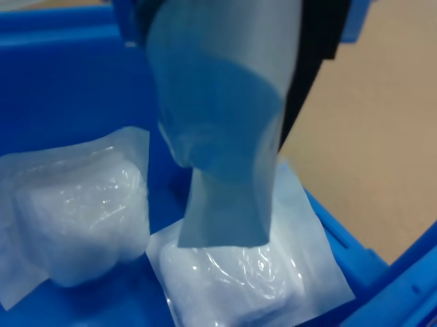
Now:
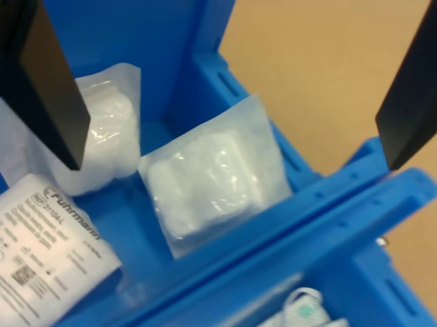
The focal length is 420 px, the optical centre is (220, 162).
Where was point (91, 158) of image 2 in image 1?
[92, 239]
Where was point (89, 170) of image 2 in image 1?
[88, 254]
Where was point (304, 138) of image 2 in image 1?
[335, 204]
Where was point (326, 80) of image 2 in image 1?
[352, 138]
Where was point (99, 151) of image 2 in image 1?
[101, 230]
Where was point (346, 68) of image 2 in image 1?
[372, 125]
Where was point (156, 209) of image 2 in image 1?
[170, 301]
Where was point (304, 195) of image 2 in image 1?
[395, 295]
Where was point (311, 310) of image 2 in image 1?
out of view
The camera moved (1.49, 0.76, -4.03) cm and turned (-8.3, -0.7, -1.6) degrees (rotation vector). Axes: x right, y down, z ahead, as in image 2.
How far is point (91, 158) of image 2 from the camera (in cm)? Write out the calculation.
In image 1: (92, 239)
Lens distortion: small
Without the rotation = (92, 239) rotated by (8.3, 0.7, 1.6) degrees = (98, 174)
Shift in y = 174 - 158 = 16 px
Pixels from centre = 174 - 162 = 12 px
Depth = (focal length × move down - pixels from centre × move ahead) / shift = (420 × 0.76 - 12 × (-4.03)) / 16 = (319.2 - (-48.36)) / 16 = 367.56 / 16 = 23.0 cm
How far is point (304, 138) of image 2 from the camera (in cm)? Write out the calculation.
In image 1: (335, 204)
Lens distortion: small
Without the rotation = (335, 204) rotated by (8.3, 0.7, 1.6) degrees = (340, 146)
Shift in x = 340 - 304 = 36 px
Pixels from centre = 340 - 220 = 120 px
Depth = (focal length × move right - pixels from centre × move ahead) / shift = (420 × 1.49 - 120 × (-4.03)) / 36 = (625.8 - (-483.6)) / 36 = 1109.4 / 36 = 30.8 cm
